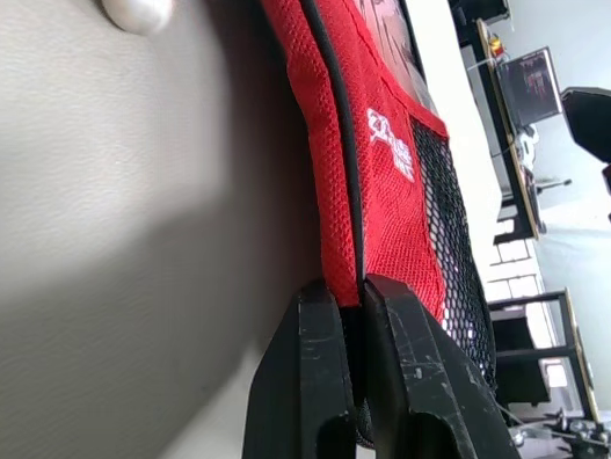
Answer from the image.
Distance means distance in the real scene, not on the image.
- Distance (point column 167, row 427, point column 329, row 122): 6.6cm
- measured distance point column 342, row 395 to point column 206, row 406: 4.1cm
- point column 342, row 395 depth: 6.1cm
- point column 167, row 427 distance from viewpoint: 8.2cm
